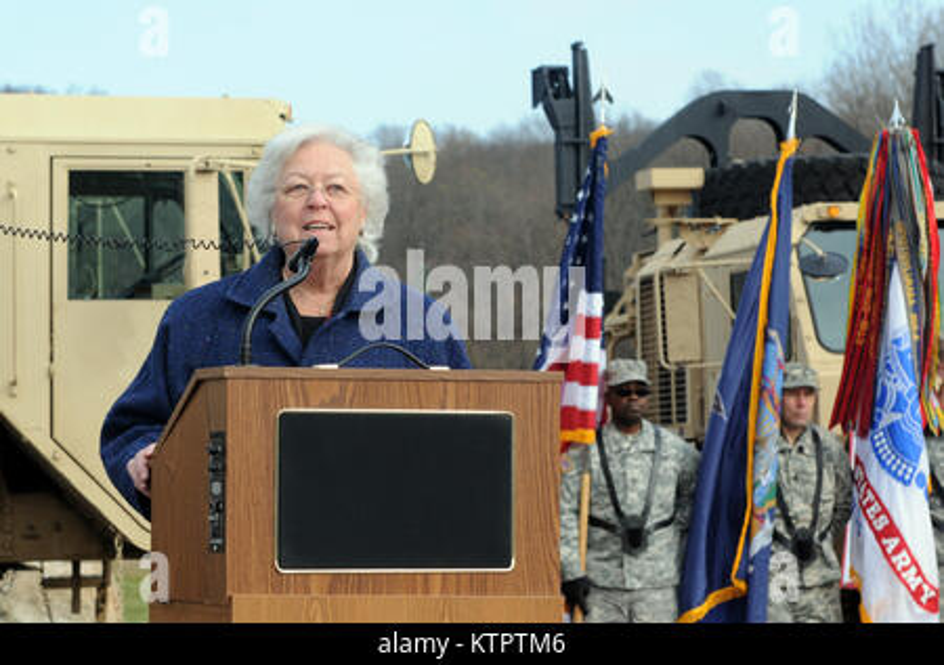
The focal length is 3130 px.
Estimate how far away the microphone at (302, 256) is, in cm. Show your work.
Opposite edges: (316, 238), (291, 272)
Real size parallel to the image plane: about 7.9 cm
Size in pixels = sqrt((316 - 291)^2 + (272 - 238)^2) = 42 px
Distance = focal length * real size / size in pixels = 3130 * 7.9 / 42 = 588.7 cm
